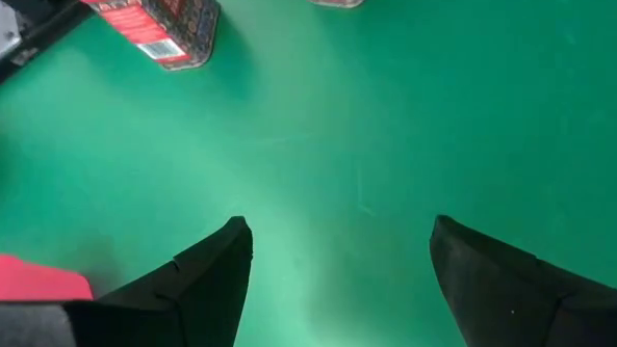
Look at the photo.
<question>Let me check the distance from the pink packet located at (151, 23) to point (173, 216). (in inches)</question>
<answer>5.1 in</answer>
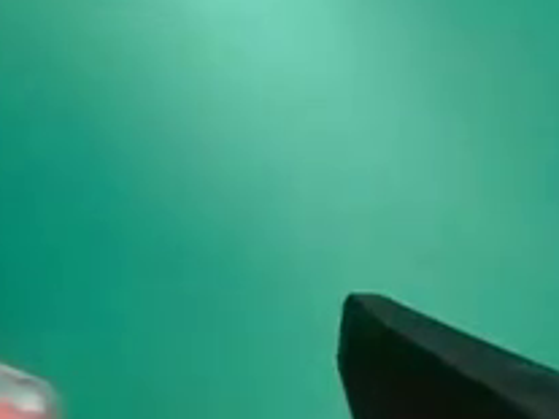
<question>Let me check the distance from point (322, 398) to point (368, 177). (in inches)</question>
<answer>2.2 in</answer>
